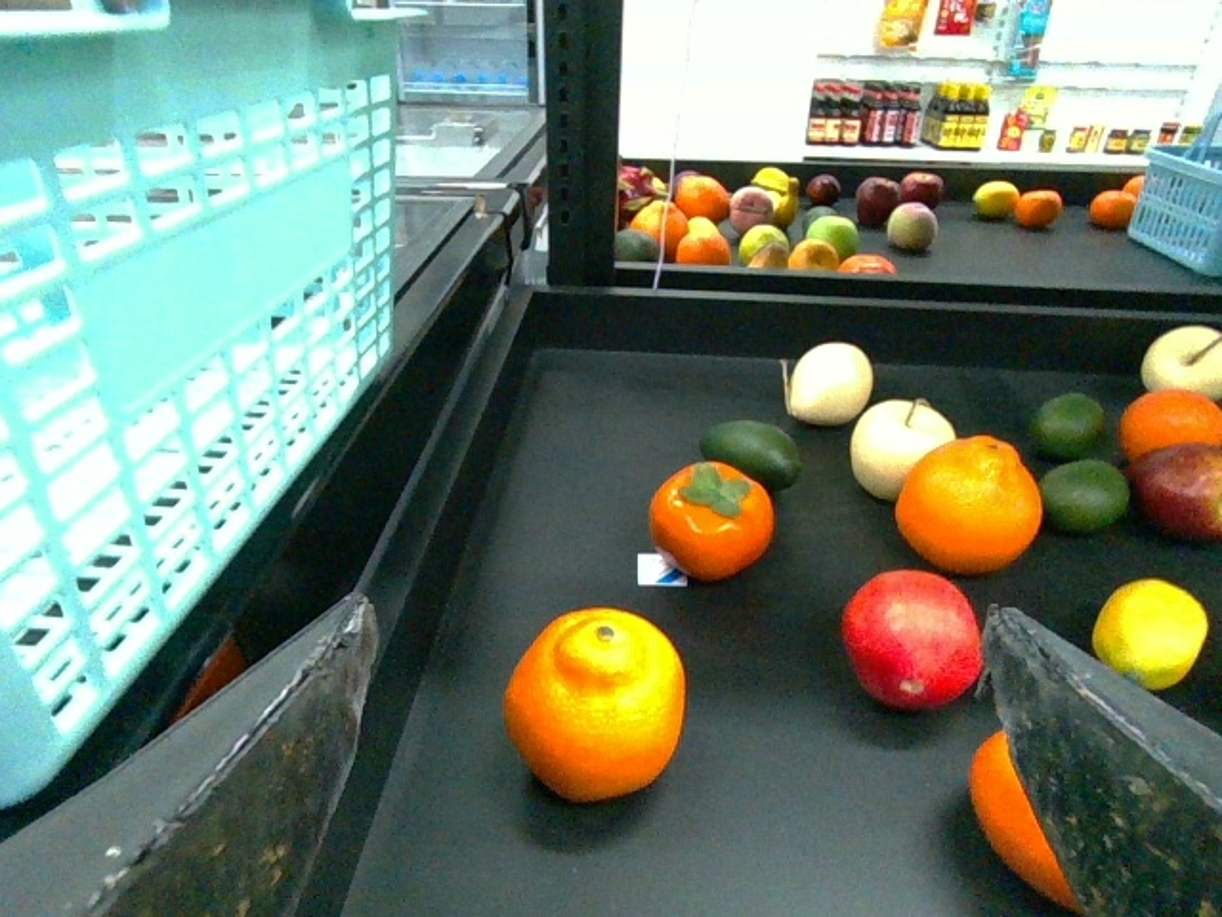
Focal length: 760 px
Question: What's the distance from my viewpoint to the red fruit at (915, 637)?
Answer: 0.454 meters

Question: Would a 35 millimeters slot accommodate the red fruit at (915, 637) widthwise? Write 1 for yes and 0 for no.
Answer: 0

